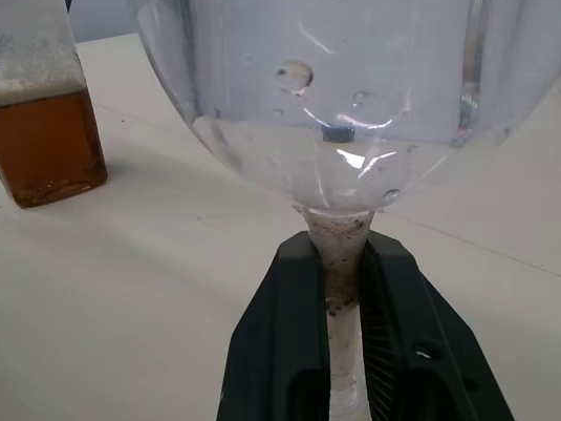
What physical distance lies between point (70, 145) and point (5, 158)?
0.116 ft

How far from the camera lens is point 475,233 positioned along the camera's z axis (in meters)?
0.223

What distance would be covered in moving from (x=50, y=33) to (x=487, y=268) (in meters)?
0.263

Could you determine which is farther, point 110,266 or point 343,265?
point 110,266

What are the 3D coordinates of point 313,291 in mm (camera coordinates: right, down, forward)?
(6, 14, 71)

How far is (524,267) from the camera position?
19.9cm

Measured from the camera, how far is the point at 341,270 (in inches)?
3.27

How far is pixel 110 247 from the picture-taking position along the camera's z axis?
0.751ft

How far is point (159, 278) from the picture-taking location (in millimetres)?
202

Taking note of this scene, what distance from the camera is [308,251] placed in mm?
82

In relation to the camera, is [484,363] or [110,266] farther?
[110,266]

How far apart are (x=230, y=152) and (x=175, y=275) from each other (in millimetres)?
140

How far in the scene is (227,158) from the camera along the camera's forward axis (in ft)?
0.253

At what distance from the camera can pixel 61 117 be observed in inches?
9.69

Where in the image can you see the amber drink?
[39,147]

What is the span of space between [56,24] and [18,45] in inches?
0.95

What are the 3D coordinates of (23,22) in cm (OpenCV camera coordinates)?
(-13.5, -9.9, 21.8)

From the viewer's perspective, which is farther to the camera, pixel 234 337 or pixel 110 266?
pixel 110 266
